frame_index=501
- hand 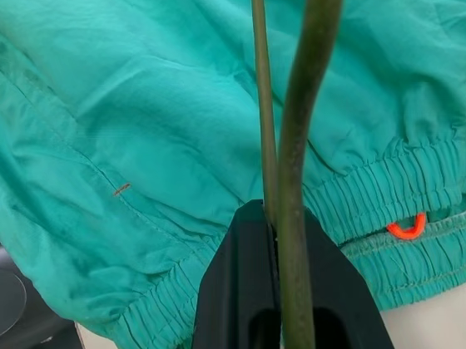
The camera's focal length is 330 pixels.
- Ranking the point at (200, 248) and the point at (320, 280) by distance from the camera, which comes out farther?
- The point at (200, 248)
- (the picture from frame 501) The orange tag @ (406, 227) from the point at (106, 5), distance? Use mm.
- 138 mm
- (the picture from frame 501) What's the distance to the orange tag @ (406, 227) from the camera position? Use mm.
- 113 mm
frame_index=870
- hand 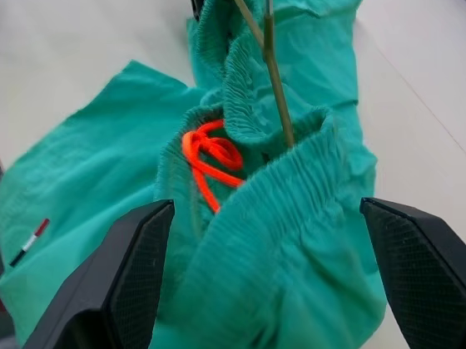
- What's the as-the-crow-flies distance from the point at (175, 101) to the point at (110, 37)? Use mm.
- 74 mm
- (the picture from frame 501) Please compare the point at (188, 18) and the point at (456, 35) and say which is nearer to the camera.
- The point at (456, 35)
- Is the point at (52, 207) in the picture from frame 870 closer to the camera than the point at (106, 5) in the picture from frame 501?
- Nope
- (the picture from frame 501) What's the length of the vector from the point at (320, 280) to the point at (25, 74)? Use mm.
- 128 mm
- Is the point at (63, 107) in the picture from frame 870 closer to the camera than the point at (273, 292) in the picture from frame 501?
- Nope
